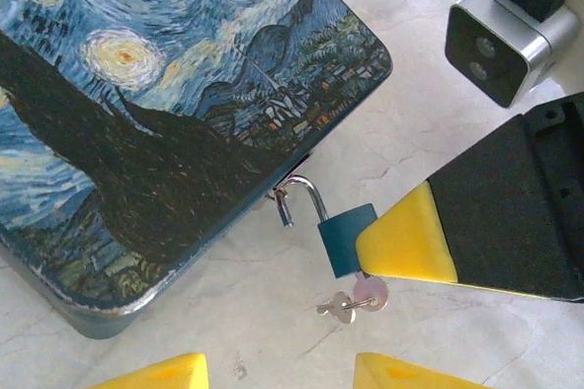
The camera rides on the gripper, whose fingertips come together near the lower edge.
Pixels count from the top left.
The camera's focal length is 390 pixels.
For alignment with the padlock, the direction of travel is right.
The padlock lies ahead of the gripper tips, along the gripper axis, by 7 cm.
